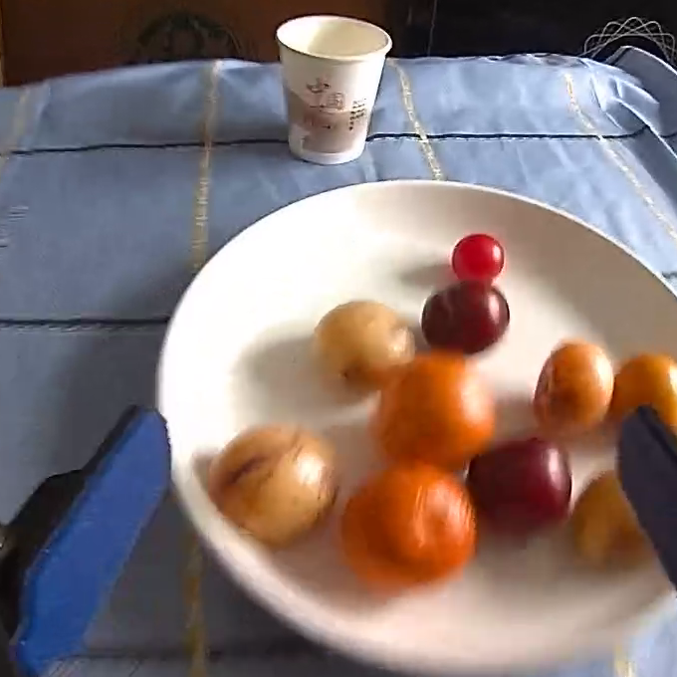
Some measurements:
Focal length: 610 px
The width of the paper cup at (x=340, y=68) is 6.0 cm.
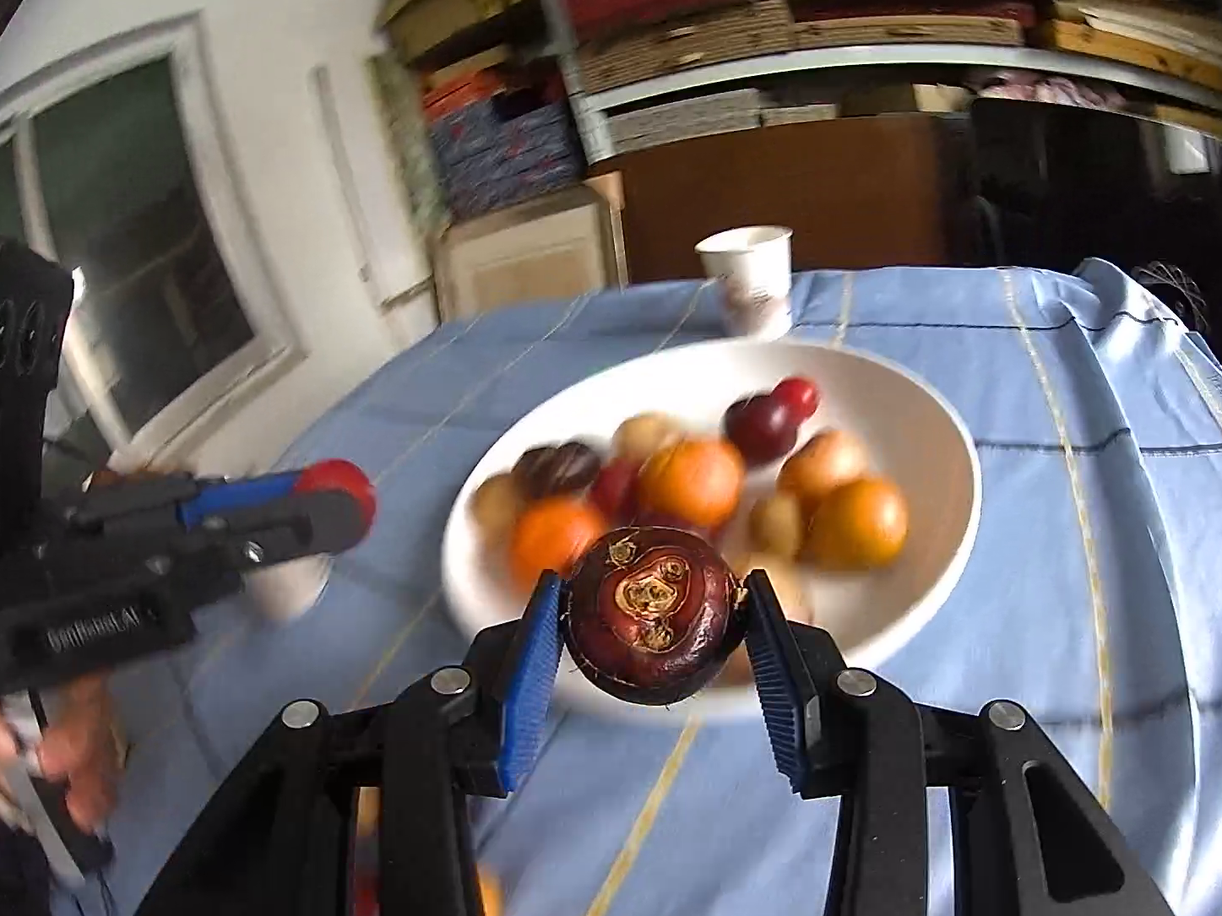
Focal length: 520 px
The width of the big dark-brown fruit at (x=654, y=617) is 3.8 cm.
